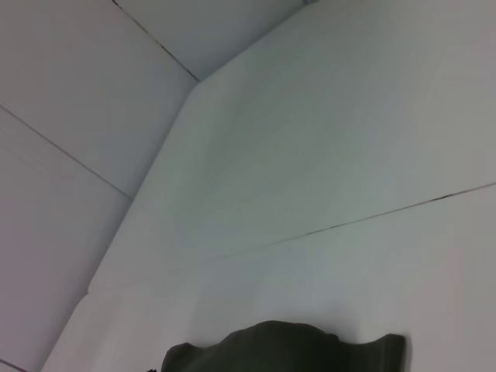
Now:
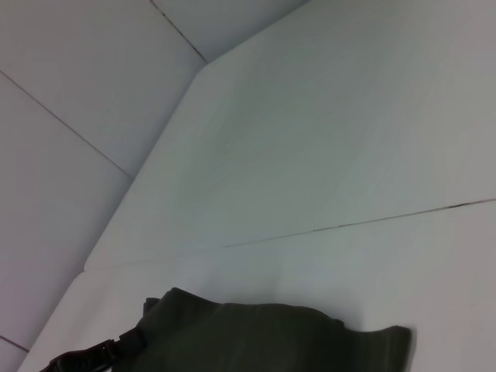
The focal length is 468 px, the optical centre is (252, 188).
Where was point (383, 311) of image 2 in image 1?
[376, 320]
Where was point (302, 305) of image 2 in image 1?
[298, 319]
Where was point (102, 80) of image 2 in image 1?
[96, 104]
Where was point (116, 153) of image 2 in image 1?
[113, 176]
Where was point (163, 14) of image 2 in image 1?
[153, 36]
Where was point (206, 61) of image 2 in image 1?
[198, 80]
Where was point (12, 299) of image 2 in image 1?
[15, 328]
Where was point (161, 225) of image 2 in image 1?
[159, 246]
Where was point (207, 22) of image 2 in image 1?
[197, 41]
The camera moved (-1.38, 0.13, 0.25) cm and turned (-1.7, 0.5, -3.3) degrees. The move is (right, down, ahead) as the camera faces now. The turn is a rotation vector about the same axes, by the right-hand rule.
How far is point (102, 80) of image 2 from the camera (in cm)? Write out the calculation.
In image 1: (96, 104)
Lens distortion: small
Corrected for the turn = (96, 104) rotated by (1.7, -0.5, 3.3) degrees = (96, 80)
Parallax in x = 96 - 102 = -6 px, too small to triangulate
Depth by eye ≈ 102.6 cm
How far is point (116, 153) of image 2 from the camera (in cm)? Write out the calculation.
In image 1: (113, 176)
Lens distortion: small
Corrected for the turn = (113, 176) rotated by (1.7, -0.5, 3.3) degrees = (110, 154)
Parallax in x = 110 - 116 = -6 px, too small to triangulate
Depth by eye ≈ 102.6 cm
